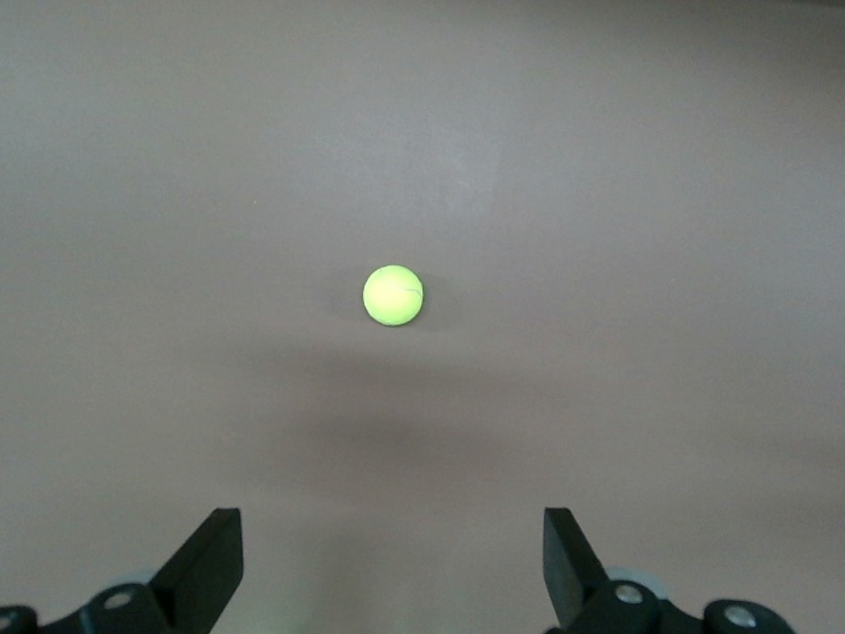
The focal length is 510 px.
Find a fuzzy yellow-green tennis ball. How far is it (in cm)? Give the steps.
Pixel: (391, 289)
Endpoints: (363, 295), (423, 295)
Size in pixels = 423 - 363 = 60 px
Real size ≈ 6.4 cm
Depth = focal length × real size / size in pixels = 510 × 6.4 / 60 = 54.4 cm
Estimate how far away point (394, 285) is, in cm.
54.5
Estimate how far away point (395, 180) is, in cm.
58.4
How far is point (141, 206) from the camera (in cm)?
59.2
